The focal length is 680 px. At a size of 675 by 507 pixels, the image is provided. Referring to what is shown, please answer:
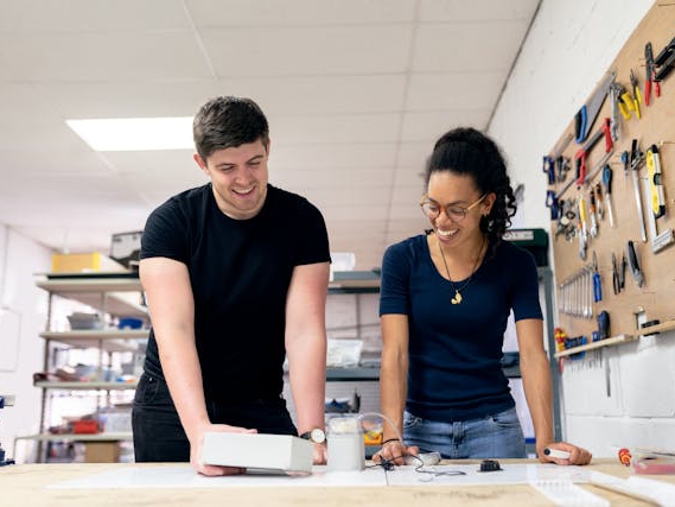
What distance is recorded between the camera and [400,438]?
1223 mm

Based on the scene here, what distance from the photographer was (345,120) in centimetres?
393

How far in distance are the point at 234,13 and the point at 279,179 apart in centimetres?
223

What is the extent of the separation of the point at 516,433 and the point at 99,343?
4.72 metres

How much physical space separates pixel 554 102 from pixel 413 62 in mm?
927

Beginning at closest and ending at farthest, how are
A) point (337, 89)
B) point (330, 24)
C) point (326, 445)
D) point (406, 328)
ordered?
point (326, 445) < point (406, 328) < point (330, 24) < point (337, 89)

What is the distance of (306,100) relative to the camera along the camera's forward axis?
12.0 ft

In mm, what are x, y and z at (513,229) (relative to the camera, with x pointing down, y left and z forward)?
(-88, -654, 2516)

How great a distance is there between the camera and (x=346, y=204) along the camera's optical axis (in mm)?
5605

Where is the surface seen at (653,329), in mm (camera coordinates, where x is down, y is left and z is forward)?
(166, -692, 1477)

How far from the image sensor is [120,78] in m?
3.38

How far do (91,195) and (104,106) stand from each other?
68.9 inches

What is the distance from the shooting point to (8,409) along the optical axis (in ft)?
18.5

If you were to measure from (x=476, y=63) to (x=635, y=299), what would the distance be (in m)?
1.91

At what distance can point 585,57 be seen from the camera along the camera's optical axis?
2122 mm

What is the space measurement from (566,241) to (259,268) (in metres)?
1.31

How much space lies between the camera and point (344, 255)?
3.33 metres

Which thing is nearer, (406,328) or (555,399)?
(406,328)

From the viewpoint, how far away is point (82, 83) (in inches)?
135

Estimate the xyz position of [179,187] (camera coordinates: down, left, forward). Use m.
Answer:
(-0.50, 1.20, 5.15)

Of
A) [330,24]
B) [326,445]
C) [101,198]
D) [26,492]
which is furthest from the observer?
[101,198]

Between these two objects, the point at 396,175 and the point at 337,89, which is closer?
the point at 337,89

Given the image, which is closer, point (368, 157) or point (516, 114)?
point (516, 114)
